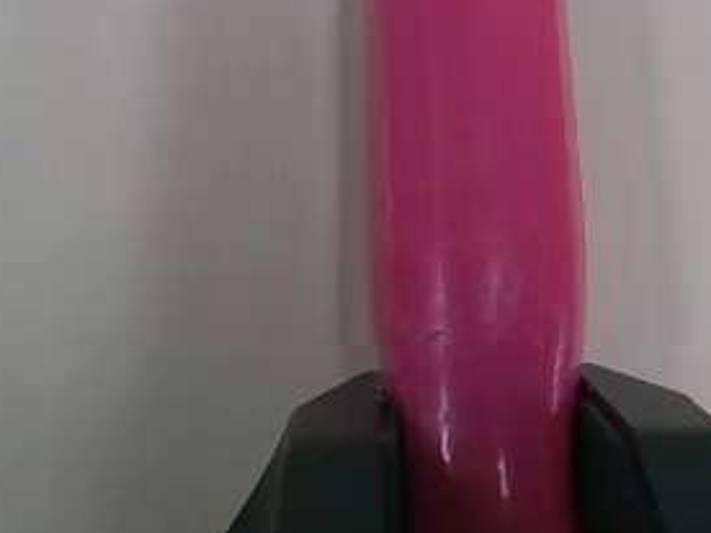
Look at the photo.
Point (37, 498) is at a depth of 0.102 m.
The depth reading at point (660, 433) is 0.076 m.
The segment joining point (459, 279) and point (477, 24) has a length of 0.026 m.
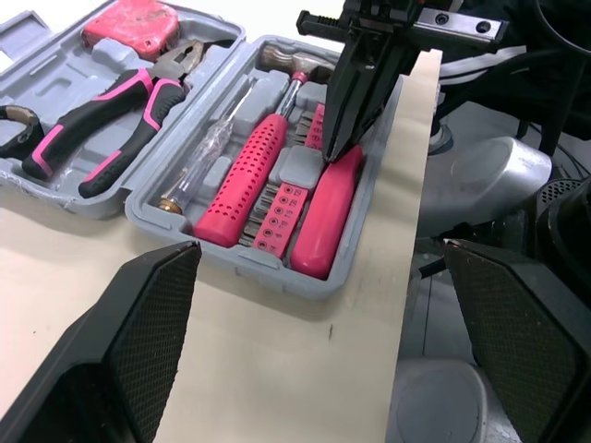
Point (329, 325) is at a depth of 0.174 m.
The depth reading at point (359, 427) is 0.152 m.
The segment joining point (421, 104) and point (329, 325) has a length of 0.191 m.
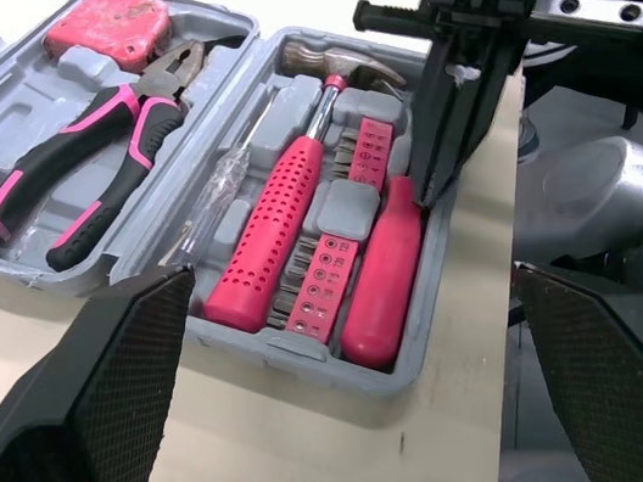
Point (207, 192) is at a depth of 0.210 m.
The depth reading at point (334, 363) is 0.165 m.
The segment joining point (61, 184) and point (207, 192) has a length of 0.071 m.
